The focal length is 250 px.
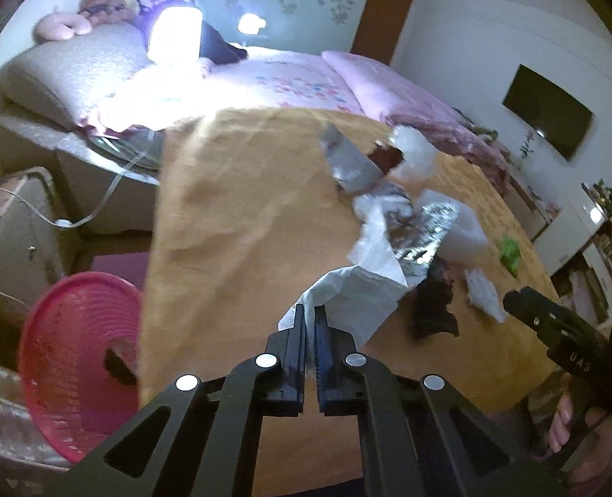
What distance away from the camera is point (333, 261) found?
20.8cm

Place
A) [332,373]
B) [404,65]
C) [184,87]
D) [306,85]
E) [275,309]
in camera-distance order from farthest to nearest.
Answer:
1. [404,65]
2. [306,85]
3. [184,87]
4. [275,309]
5. [332,373]

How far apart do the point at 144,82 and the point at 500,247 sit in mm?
1294

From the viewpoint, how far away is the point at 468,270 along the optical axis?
247 millimetres

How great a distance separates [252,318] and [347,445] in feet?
0.349

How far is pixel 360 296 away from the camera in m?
0.121

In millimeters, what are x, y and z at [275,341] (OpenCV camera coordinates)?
(-12, 36, 93)

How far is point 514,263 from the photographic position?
270mm

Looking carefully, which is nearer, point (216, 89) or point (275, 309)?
point (275, 309)

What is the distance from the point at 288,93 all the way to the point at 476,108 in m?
2.295

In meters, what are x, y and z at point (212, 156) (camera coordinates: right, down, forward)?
(-0.107, -0.105, 0.258)

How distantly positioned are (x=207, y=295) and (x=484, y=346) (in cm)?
25.3

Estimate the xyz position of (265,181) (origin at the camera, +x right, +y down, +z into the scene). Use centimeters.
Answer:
(-4.1, -6.9, 25.0)

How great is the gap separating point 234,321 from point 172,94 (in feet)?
3.168

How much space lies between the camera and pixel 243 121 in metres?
0.325

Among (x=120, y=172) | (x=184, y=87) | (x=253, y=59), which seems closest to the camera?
(x=120, y=172)

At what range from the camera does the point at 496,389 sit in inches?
6.26

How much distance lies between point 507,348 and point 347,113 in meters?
0.502

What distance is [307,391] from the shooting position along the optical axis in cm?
13.9

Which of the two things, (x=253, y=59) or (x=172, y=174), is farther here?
(x=253, y=59)

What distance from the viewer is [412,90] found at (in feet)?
3.688

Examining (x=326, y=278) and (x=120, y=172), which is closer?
(x=326, y=278)

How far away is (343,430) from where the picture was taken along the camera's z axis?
0.126m
